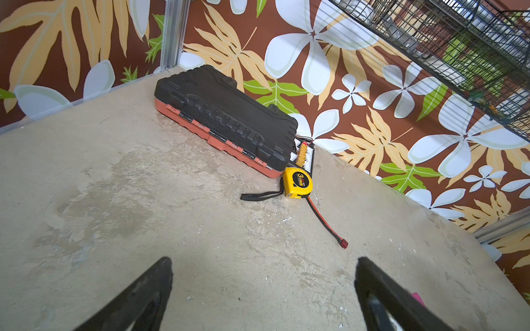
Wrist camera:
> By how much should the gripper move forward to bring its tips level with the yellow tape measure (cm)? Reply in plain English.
Approx. 23.7cm.
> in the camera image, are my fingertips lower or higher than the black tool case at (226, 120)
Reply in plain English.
The fingertips are lower in the camera image.
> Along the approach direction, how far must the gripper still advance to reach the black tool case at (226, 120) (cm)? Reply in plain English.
Roughly 26.1cm ahead of the tips.
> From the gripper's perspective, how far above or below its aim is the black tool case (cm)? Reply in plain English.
Moving 0.4cm up aligns it.
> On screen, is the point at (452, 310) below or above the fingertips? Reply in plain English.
In the image, the point at (452, 310) is below the fingertips.
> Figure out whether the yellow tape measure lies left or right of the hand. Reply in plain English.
Right, as far as I can tell.
